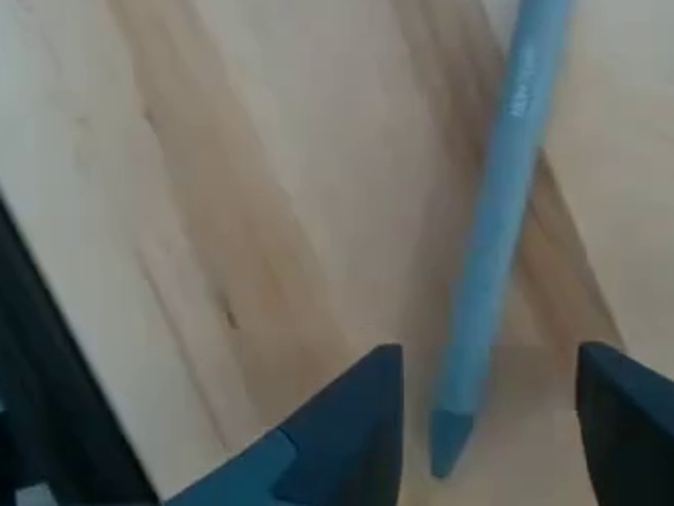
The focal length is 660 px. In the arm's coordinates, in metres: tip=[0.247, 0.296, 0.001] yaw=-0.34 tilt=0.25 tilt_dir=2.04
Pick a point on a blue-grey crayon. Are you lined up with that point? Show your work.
Blue-grey crayon: pixel (496, 204)
Spot straight below the gripper: (499, 366)
Error right in the picture ≈ -0.001 m
Error up in the picture ≈ 0.027 m
Picture right, in the arm's axes = (cos(yaw), sin(yaw)) = (cos(-0.34), sin(-0.34)) = (0.943, -0.333)
Picture up, in the arm's axes = (-sin(yaw), cos(yaw)) = (0.333, 0.943)
Move = error right * picture right + error up * picture up = -0.001 * (0.943, -0.333) + 0.027 * (0.333, 0.943) = (0.008, 0.026) m
New position = tip + move = (0.247, 0.296) + (0.008, 0.026) = (0.255, 0.322) m
Distance to move = sqrt(0.008^2 + 0.026^2) = 0.027 m
Lined up (within 0.02 m)? 0.027 >= 0.02, so no
